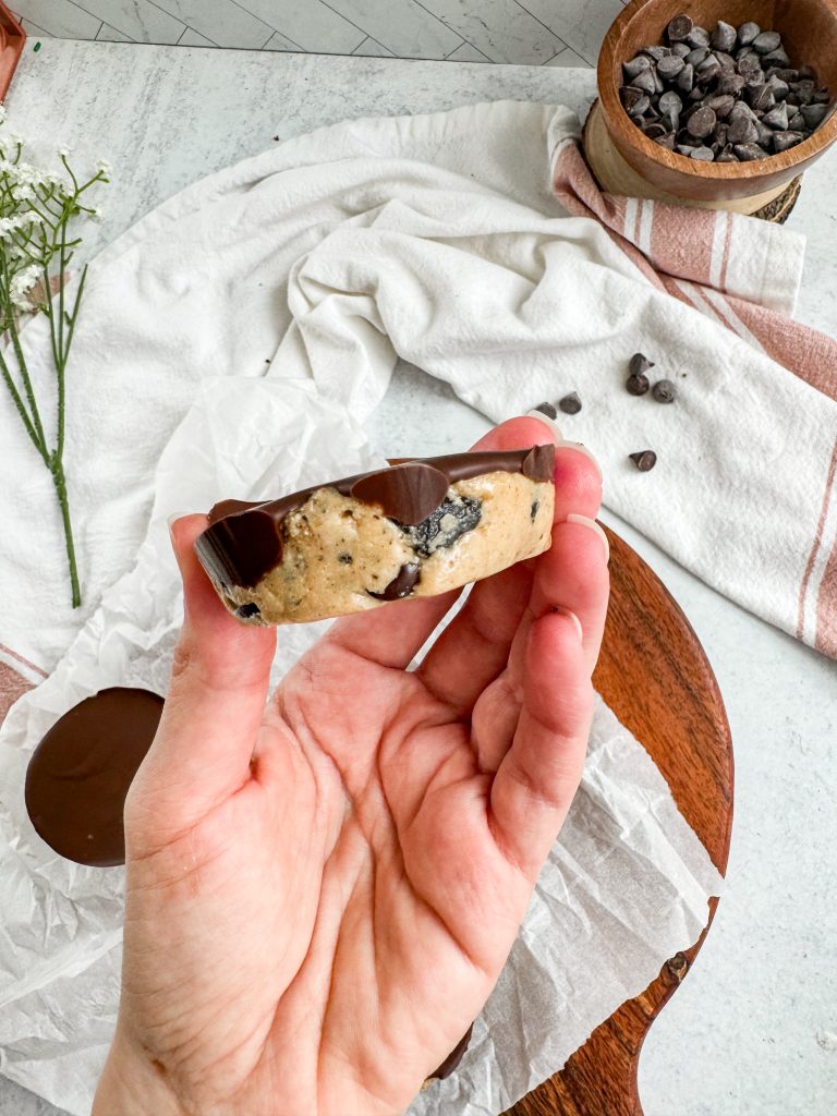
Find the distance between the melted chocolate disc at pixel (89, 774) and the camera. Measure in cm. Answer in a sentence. Looking through the camera, the melted chocolate disc at pixel (89, 774) is about 55.9 cm away.
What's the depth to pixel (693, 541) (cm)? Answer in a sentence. Pixel (693, 541) lies at roughly 60.5 cm from the camera.
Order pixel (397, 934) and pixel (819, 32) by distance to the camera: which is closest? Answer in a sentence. Comparing how far pixel (397, 934) and pixel (819, 32) are from the camera, the nearer is pixel (397, 934).
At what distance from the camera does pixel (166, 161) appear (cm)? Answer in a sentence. From the lens, pixel (166, 161) is about 68.3 cm away.
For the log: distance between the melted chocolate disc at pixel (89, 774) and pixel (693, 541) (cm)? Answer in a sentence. The melted chocolate disc at pixel (89, 774) and pixel (693, 541) are 26.2 cm apart.
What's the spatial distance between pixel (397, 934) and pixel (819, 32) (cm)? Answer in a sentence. Pixel (397, 934) and pixel (819, 32) sit about 38.4 cm from each other.
